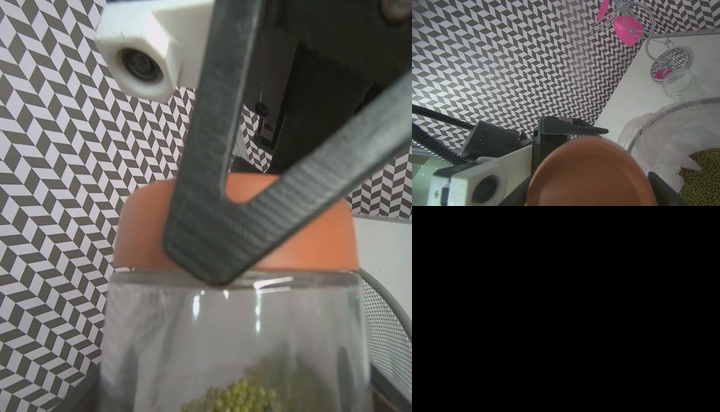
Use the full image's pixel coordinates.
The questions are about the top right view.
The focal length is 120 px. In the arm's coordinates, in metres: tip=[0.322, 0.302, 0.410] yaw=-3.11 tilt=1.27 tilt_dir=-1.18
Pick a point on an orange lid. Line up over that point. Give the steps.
Orange lid: pixel (589, 176)
Spot straight below the gripper: (588, 180)
Error right in the picture ≈ 0.017 m
Error up in the picture ≈ -0.001 m
Picture right, in the arm's axes = (cos(yaw), sin(yaw)) = (cos(-3.11), sin(-3.11)) = (-1.000, -0.032)
Picture up, in the arm's axes = (-sin(yaw), cos(yaw)) = (0.032, -1.000)
Move = error right · picture right + error up · picture up = 0.017 · (-1.000, -0.032) + (-0.001) · (0.032, -1.000) = (-0.017, 0.000) m
Target = tip + move = (0.322, 0.302) + (-0.017, 0.000) = (0.305, 0.302) m
Distance to move = √((-0.017)² + 0.000²) = 0.017 m
Lined up to begin with (within 0.02 m)? 0.017 < 0.02, so yes
